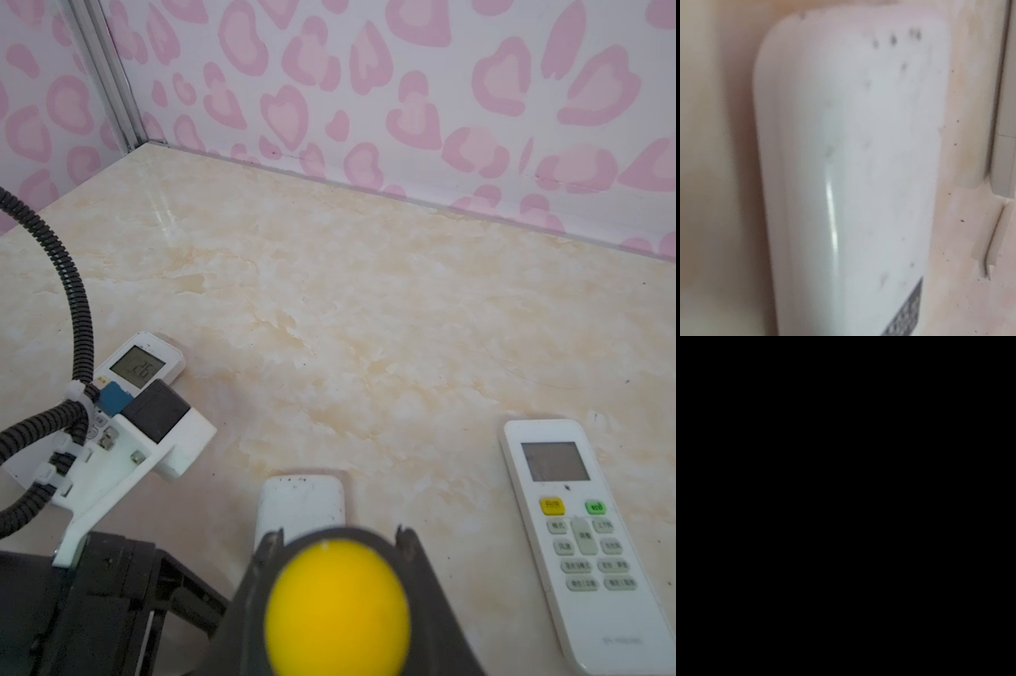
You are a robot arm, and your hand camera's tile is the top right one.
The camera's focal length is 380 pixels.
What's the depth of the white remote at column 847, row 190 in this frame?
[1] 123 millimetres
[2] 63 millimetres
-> 2
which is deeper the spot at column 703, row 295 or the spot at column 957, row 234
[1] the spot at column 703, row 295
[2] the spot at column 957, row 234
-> 2
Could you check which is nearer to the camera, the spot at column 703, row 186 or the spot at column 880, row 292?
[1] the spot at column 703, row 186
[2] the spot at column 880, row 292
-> 1
